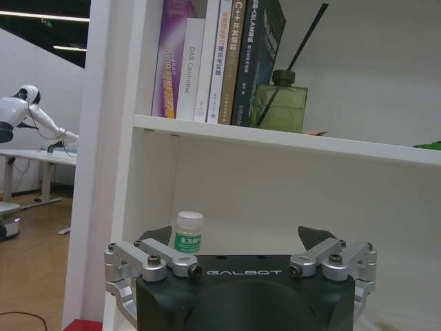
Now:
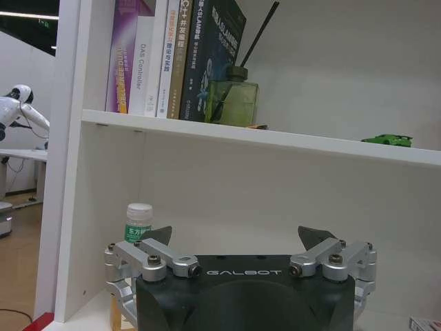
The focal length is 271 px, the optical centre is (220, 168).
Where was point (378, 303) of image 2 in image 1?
[420, 311]
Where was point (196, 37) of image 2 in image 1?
[250, 40]
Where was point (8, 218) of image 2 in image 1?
[16, 219]
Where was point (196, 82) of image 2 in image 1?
[249, 86]
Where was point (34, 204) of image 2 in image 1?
[40, 205]
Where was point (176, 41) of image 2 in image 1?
[228, 44]
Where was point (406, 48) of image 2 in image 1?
out of view
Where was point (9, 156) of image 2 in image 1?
[15, 157]
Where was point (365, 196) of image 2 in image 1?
[407, 201]
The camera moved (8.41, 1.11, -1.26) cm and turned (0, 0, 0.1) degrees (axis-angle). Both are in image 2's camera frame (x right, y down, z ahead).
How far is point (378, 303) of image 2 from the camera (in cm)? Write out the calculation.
Same point in image 1: (420, 311)
Lens distortion: small
Corrected for the turn = (420, 311) rotated by (0, 0, -0.1) degrees = (420, 311)
Parallax in x = 420 - 378 = 42 px
Pixels from centre = 420 - 220 = 200 px
Depth = (focal length · move right - pixels from centre · move ahead) / parallax = (271 · 8.41 - 200 · (-1.26)) / 42 = (2279.11 - (-252)) / 42 = 2531.11 / 42 = 60.3 cm
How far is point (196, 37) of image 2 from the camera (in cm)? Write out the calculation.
Same point in image 1: (250, 40)
Lens distortion: small
Corrected for the turn = (250, 40) rotated by (0, 0, -0.1) degrees = (250, 40)
Parallax in x = 250 - 196 = 54 px
Pixels from centre = 250 - 220 = 30 px
Depth = (focal length · move right - pixels from centre · move ahead) / parallax = (271 · 8.41 - 30 · (-1.26)) / 54 = (2279.11 - (-37.8)) / 54 = 2316.91 / 54 = 42.9 cm
